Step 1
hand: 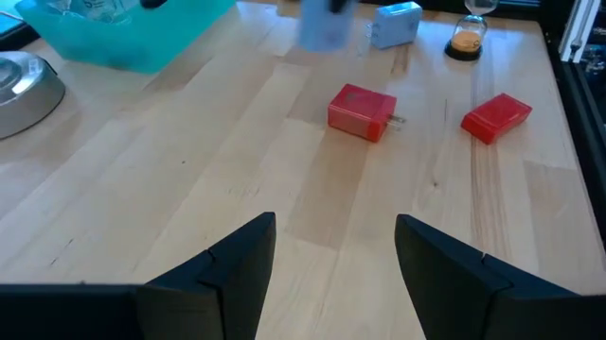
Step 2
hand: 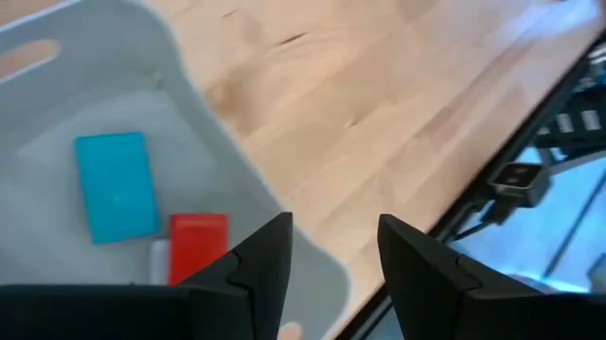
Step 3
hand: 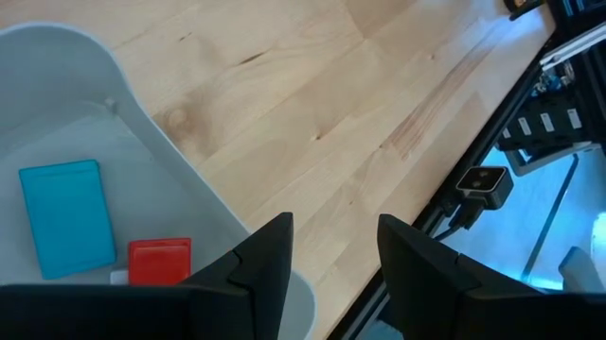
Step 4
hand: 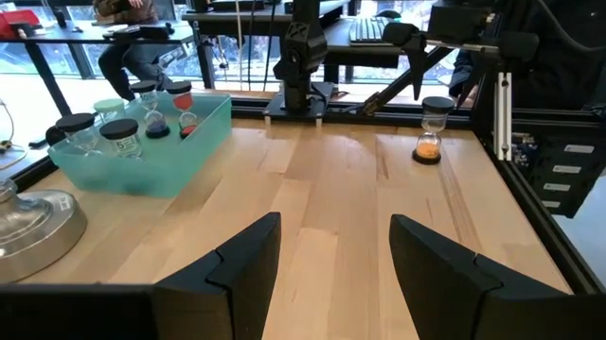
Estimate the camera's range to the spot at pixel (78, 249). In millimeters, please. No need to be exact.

362mm.

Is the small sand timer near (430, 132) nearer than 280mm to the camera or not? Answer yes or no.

No.

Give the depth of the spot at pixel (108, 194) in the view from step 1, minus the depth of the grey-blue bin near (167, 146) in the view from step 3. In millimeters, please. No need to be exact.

103mm.

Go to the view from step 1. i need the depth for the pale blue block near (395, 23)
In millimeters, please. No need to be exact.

390mm.

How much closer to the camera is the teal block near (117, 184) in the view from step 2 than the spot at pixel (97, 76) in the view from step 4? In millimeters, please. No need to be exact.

3383mm.

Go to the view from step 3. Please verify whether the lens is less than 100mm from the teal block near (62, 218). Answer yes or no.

No.

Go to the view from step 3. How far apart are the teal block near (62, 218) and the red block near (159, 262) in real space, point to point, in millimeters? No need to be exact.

57mm.

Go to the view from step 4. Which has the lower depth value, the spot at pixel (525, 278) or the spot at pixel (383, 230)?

The spot at pixel (525, 278).

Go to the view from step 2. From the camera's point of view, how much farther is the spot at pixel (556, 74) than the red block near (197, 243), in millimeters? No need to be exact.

252mm.

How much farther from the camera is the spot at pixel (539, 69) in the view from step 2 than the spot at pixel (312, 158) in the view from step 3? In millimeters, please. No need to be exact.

141mm.

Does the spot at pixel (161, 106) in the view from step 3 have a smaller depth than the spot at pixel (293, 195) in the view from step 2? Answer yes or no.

Yes.

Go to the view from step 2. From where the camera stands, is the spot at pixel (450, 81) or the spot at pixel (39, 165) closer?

The spot at pixel (39, 165).

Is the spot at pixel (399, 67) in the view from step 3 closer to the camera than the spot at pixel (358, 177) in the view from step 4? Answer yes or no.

Yes.

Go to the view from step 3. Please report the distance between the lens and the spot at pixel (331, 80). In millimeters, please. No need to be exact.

291mm.

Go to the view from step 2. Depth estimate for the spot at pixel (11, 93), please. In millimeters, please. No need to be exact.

170mm.

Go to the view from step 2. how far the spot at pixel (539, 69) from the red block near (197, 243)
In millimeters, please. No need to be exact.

488mm.

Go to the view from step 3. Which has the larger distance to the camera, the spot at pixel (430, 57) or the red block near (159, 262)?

The spot at pixel (430, 57).

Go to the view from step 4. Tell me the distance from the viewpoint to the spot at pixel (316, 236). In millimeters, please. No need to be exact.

371mm.

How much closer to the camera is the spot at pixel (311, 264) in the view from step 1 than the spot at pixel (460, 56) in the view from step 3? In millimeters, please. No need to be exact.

171mm.

